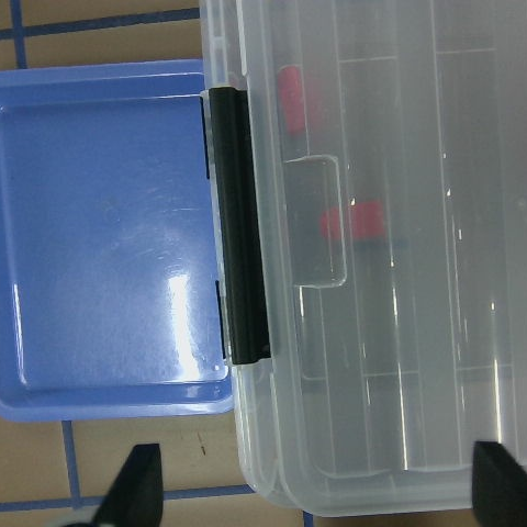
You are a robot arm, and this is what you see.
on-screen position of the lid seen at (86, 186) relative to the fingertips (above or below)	above
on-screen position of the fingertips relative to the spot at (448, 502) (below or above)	above
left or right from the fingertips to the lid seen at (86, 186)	left
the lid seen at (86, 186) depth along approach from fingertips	0.355 meters
